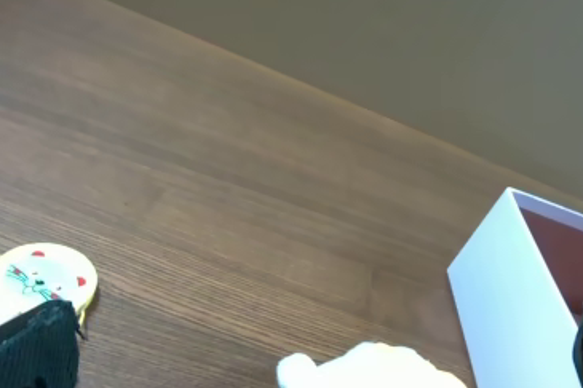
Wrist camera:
Query: How far does the yellow disc sit from the gripper fingertips?
Result: Approximately 22.7cm.
